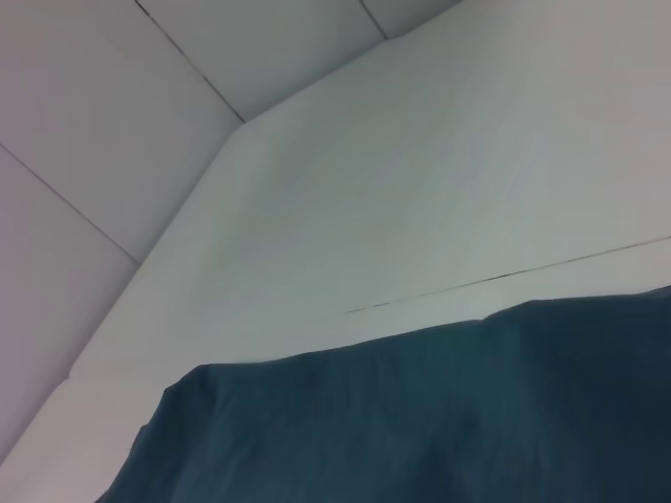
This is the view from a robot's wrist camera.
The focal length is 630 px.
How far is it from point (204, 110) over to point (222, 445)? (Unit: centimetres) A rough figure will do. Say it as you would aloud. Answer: eighty-two centimetres
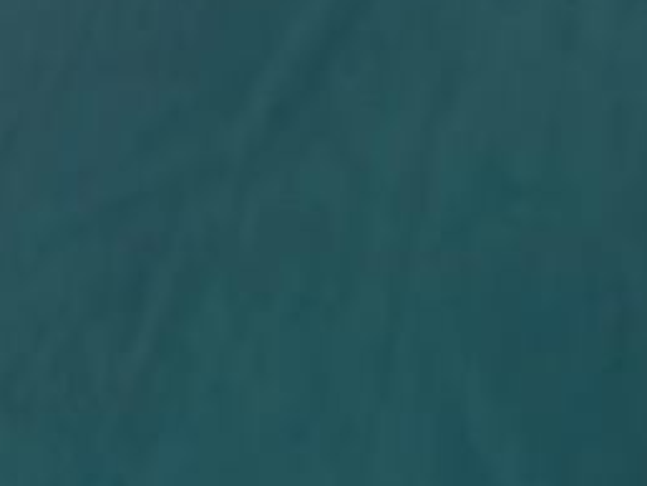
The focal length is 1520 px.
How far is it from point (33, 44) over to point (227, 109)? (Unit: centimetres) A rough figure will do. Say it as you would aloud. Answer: fifteen centimetres
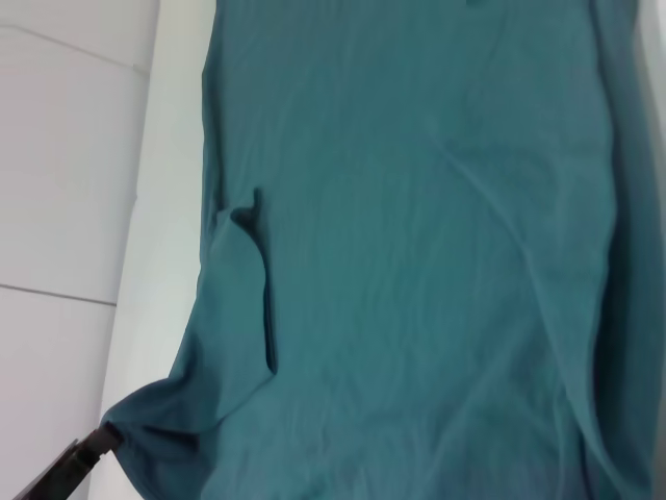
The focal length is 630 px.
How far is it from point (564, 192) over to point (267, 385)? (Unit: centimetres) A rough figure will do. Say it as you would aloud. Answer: twenty-six centimetres
